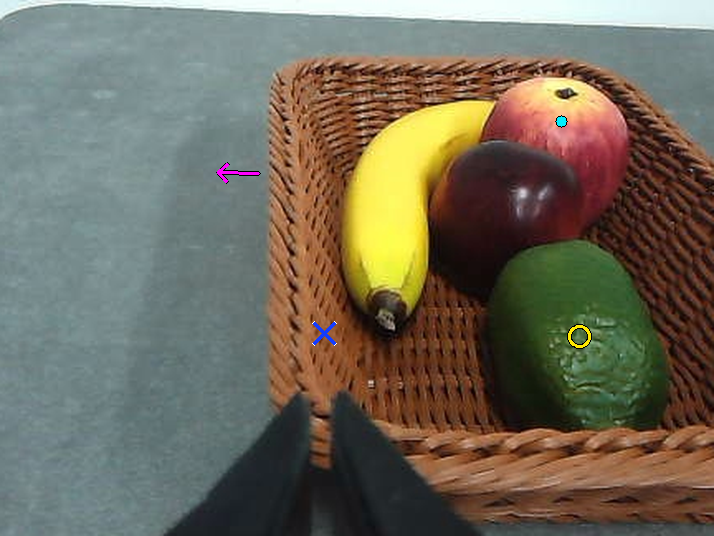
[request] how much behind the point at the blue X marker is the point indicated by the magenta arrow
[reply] 186 mm
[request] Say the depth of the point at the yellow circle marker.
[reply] 239 mm
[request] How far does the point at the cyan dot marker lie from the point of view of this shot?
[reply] 338 mm
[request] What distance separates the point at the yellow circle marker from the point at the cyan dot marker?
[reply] 134 mm
